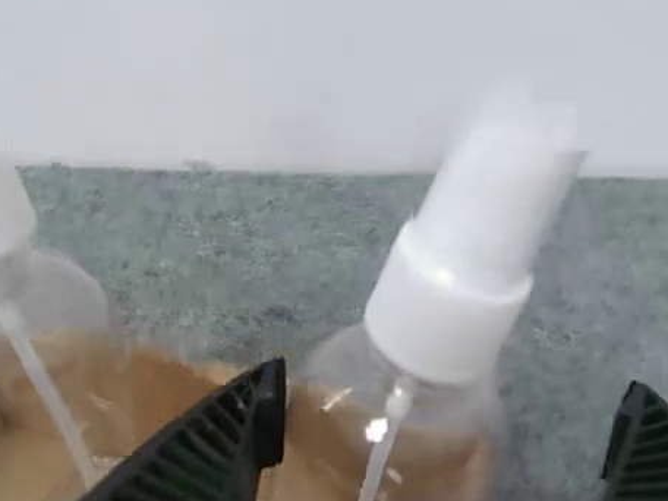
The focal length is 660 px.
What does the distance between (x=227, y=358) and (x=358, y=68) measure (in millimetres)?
154

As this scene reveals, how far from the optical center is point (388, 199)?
1.088 ft

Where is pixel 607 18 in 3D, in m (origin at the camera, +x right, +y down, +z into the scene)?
(0.127, -0.108, 0.303)

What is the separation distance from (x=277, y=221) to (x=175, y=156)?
0.073 m

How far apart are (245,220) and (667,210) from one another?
210mm

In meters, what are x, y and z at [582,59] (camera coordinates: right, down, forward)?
(0.120, -0.092, 0.316)

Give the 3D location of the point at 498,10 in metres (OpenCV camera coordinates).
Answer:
(0.076, -0.110, 0.301)

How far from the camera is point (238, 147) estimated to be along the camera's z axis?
1.134 ft

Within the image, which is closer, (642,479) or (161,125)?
(642,479)

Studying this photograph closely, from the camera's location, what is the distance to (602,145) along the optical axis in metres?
0.346

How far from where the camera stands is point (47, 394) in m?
0.143

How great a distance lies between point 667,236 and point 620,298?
0.056 m

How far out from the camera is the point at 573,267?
0.295 meters

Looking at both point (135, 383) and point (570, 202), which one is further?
point (570, 202)

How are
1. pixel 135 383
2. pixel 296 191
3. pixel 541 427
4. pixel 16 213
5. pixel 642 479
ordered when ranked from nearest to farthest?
pixel 642 479 < pixel 16 213 < pixel 135 383 < pixel 541 427 < pixel 296 191

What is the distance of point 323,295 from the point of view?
0.281 m

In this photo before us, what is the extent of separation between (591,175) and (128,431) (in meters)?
0.279

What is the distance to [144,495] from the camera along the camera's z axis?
3.57 inches

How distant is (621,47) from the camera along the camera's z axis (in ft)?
1.023

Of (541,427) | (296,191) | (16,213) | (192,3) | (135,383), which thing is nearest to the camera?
(16,213)

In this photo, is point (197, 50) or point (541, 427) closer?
point (541, 427)

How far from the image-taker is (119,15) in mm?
302
